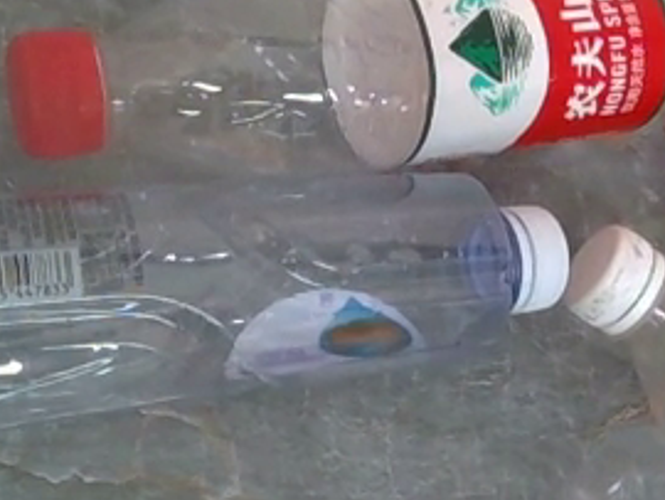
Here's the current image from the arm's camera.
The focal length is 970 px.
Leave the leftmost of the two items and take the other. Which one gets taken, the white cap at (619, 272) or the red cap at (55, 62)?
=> the white cap
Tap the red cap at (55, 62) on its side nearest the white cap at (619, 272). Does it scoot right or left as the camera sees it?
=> left
